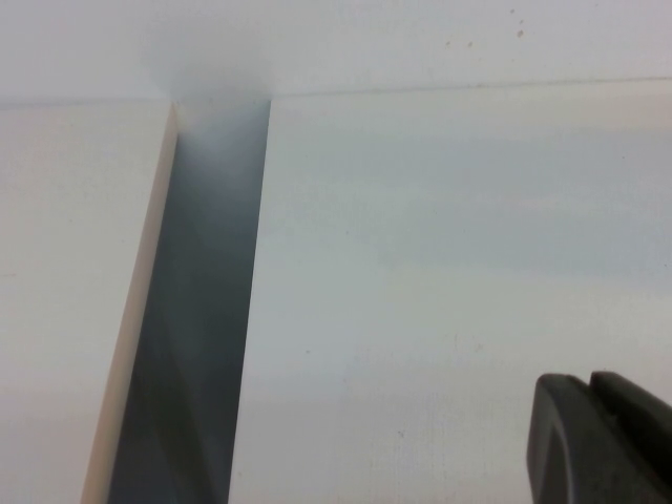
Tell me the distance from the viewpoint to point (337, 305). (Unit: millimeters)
Roughly 357 mm.
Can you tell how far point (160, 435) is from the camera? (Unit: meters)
0.782 m from the camera.
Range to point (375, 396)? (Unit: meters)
I'd estimate 0.308 m.
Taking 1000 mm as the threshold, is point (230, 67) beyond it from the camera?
No
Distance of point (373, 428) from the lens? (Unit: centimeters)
Approximately 29.4 cm.
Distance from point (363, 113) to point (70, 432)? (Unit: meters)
I'd say 0.336 m.
